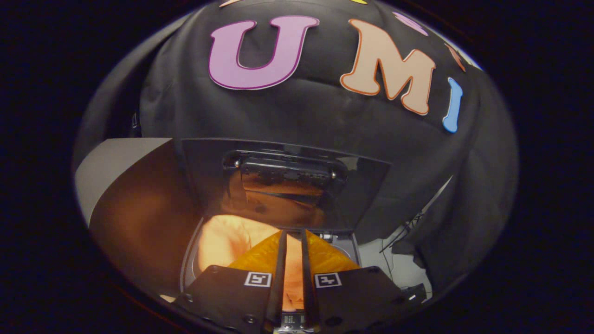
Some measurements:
Report the point-to-point distance between the washing machine located at (x=190, y=260) and point (x=210, y=127). I need it in cm. No need to be exact. Tell me briefly.
~42cm
Report the point-to-point distance between point (x=330, y=125) and point (x=393, y=143). I need it in cm. No need to be exact. Tell me briefly.
~22cm
Report the point-to-point distance between point (x=367, y=140) and point (x=255, y=103). I need it in cm. No need to be exact. Tell me briefly.
~33cm
Report the point-to-point distance between point (x=297, y=100) and point (x=313, y=60). I need it in cm. No need to be exact. Tell me briefly.
~13cm
What's the distance to the washing machine located at (x=190, y=260) from the camera position (cm)? No need to be exact. Answer in a sentence.
The depth is 20cm.
Depth to point (x=255, y=103), please. I need it in cm. No need to be exact. Answer in a sentence.
Its depth is about 35cm.
